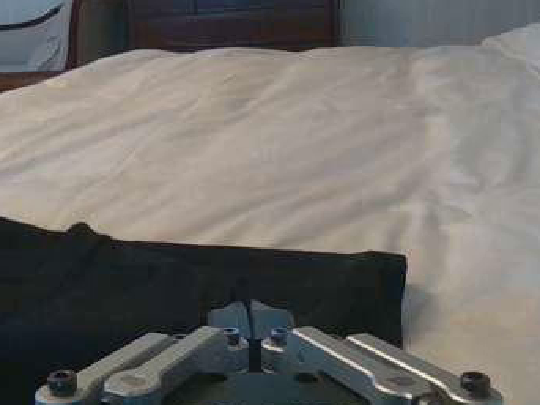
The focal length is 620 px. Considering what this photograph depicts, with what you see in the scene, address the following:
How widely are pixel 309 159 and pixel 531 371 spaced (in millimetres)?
418

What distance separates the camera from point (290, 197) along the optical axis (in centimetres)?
64.3

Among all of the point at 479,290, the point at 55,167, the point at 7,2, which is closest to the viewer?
the point at 479,290

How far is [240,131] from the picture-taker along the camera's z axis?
0.87 meters

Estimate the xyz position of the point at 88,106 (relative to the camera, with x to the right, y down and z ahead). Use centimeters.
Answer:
(-33.5, -17.8, 111.4)

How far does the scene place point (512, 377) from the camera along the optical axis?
36.6 centimetres

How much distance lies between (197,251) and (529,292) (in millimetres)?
245

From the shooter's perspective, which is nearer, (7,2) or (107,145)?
(107,145)

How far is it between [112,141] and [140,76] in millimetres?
656

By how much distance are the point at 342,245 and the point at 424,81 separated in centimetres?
67.8

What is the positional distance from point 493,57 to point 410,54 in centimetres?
30.2

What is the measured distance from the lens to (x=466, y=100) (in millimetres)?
955

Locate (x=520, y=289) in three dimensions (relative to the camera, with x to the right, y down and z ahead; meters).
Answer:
(0.177, 0.061, 0.456)

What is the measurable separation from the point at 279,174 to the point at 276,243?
0.569ft

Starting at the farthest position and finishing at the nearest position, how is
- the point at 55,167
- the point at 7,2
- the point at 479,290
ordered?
1. the point at 7,2
2. the point at 55,167
3. the point at 479,290

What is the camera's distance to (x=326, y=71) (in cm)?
130.0

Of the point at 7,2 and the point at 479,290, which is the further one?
the point at 7,2

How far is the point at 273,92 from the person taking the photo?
1138 mm

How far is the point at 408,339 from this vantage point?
1.354 feet

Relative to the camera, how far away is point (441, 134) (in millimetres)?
816

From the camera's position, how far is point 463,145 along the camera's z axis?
2.513 feet

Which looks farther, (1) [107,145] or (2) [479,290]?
(1) [107,145]

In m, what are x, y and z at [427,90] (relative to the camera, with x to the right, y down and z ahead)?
(0.259, -0.186, 1.042)
